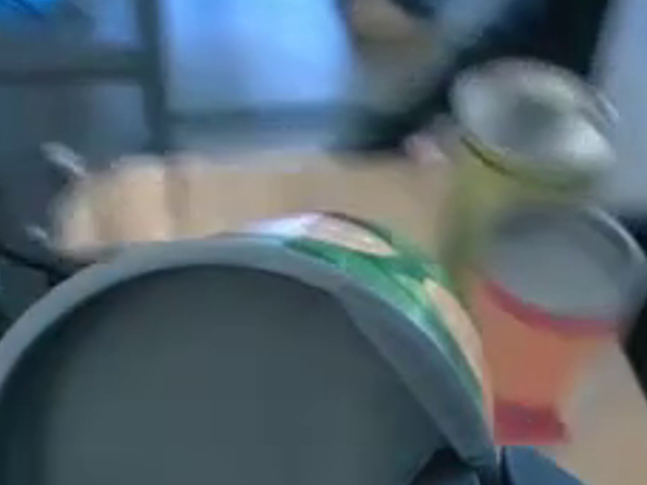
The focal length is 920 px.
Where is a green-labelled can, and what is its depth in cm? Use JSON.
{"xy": [534, 120], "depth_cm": 37.6}
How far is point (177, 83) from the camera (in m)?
2.095
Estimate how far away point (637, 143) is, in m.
2.096
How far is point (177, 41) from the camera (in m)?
2.204
